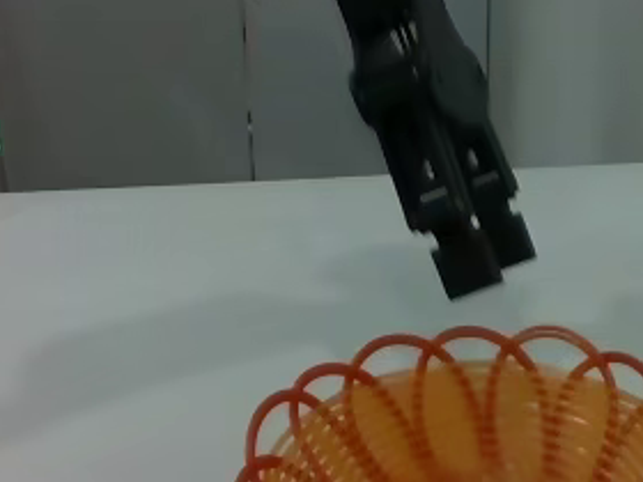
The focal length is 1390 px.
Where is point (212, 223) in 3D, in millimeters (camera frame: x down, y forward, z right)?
(-8, 714, -54)

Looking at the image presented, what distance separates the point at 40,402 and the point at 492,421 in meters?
0.189

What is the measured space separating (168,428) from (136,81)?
123.0 cm

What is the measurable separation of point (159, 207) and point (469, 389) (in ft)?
1.088

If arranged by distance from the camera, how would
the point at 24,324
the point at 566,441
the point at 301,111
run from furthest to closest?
the point at 301,111 > the point at 24,324 > the point at 566,441

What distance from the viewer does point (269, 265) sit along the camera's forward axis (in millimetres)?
664

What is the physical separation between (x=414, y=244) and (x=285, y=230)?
0.215 ft

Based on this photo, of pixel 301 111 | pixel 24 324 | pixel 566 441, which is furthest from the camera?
pixel 301 111

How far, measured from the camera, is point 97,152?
174.5cm

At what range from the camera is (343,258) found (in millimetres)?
674

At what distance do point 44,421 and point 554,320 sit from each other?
221 millimetres

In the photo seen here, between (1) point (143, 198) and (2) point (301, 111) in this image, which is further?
(2) point (301, 111)

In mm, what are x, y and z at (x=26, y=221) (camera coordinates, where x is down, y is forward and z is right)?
(-9, 715, -144)

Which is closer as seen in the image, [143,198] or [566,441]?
[566,441]

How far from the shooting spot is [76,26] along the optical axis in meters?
1.680

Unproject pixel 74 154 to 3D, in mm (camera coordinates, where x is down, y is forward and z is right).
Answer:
(-103, 1744, -294)

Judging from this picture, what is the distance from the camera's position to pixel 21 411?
53.3cm

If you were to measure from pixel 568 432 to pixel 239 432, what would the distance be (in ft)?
0.455

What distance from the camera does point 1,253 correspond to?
673mm

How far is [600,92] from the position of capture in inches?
53.91

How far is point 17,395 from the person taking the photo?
1.786 feet

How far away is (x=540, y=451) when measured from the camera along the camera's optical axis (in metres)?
0.430
